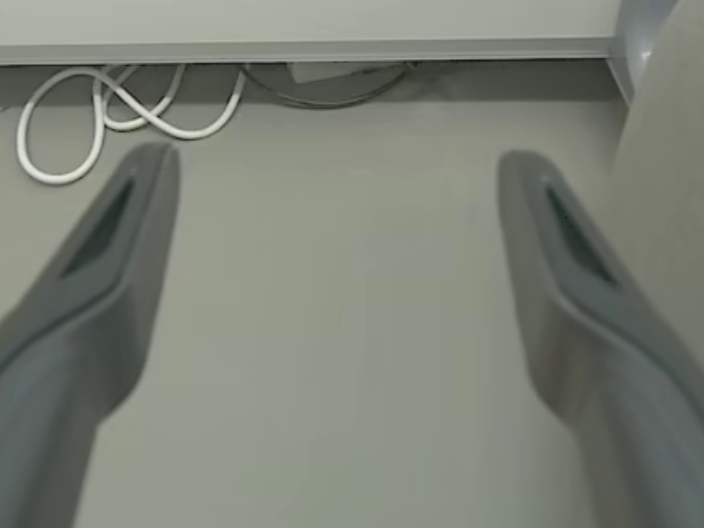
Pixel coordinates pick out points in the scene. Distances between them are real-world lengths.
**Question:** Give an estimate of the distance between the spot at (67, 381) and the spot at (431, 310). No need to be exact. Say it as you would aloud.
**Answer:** five hundred six millimetres

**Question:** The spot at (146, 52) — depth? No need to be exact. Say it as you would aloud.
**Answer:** six hundred seventy millimetres

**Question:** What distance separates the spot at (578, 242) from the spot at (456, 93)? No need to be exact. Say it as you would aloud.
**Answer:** six hundred sixty-four millimetres

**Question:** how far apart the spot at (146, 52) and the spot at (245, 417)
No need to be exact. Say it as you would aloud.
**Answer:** three hundred twenty-seven millimetres

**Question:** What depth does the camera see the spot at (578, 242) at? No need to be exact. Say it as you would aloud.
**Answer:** ninety millimetres

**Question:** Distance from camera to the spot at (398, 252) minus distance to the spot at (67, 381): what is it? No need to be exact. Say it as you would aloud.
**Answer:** five hundred thirty-four millimetres

